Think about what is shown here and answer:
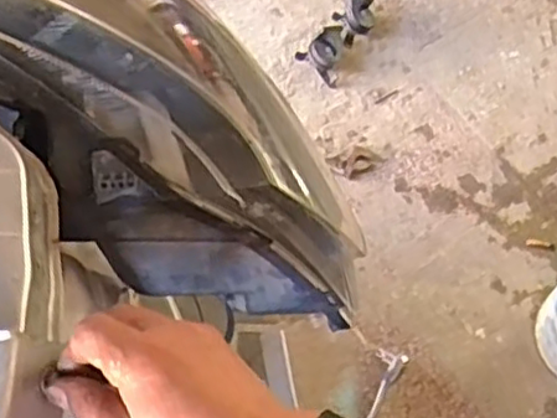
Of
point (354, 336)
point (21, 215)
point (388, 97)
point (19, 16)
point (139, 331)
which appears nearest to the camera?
point (139, 331)

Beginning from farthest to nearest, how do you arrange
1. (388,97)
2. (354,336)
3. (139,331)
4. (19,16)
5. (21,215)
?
(388,97) → (354,336) → (19,16) → (21,215) → (139,331)

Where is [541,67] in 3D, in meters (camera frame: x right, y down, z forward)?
(0.614, -0.330, 1.793)

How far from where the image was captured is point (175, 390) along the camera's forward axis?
397 mm

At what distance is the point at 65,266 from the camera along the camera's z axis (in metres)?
0.54

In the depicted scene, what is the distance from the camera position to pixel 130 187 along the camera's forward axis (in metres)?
0.52

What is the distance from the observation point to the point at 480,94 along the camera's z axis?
175.5 centimetres

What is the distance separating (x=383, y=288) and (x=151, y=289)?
1011mm

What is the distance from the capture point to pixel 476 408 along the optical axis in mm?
1474

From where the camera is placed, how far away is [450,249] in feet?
5.19

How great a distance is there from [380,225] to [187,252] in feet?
3.51

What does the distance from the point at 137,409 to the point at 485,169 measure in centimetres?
138.9

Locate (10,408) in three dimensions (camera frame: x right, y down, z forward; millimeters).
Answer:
(-150, 112, 426)

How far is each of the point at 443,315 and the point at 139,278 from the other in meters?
1.04

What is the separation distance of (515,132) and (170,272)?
1.30m

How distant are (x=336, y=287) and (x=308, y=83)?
1.20 meters

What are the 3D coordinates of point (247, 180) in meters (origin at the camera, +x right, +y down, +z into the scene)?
(-0.022, -0.020, 0.550)

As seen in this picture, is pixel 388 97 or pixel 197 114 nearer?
pixel 197 114

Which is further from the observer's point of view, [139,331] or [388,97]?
[388,97]

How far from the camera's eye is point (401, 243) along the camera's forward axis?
159.0 cm

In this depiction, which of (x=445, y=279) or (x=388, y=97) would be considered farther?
(x=388, y=97)

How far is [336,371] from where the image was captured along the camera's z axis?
1.47m

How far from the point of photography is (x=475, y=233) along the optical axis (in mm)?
1601
